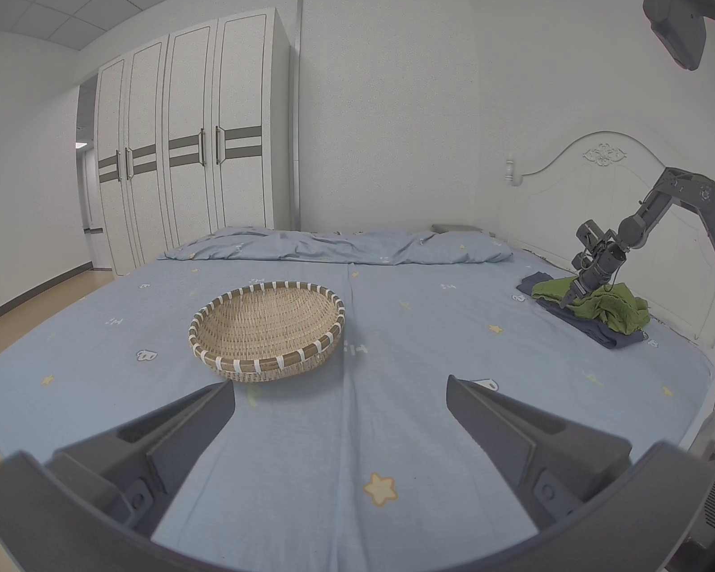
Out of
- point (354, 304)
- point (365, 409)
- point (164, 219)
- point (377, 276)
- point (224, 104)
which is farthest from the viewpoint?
point (164, 219)

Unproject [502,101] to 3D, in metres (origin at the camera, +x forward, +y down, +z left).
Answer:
(1.221, -1.293, -1.075)

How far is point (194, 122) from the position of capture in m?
1.038

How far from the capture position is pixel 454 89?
1.480 meters

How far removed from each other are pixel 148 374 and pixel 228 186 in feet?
4.235

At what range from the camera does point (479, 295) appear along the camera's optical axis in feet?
2.146

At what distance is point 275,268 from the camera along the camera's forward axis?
0.806 metres

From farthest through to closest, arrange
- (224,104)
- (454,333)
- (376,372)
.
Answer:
(224,104) → (454,333) → (376,372)

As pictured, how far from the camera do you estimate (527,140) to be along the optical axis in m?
1.074

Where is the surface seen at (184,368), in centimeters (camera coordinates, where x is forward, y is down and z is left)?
(33.0, 14.9, 29.6)

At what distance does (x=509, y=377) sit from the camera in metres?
0.353

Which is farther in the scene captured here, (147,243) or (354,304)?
(147,243)

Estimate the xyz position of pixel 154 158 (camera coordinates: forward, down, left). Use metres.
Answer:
(1.083, -0.843, 1.364)

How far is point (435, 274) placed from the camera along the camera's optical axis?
2.653ft

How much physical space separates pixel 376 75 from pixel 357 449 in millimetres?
2194

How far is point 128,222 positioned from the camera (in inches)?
48.34

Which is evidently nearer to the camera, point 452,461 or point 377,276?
point 452,461

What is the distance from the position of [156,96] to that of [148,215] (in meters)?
0.852

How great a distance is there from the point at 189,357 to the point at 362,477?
0.352 m

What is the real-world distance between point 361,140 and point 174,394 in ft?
6.307

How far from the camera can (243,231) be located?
108.8cm

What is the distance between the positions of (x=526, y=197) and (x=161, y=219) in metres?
2.402

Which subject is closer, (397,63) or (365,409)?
(365,409)
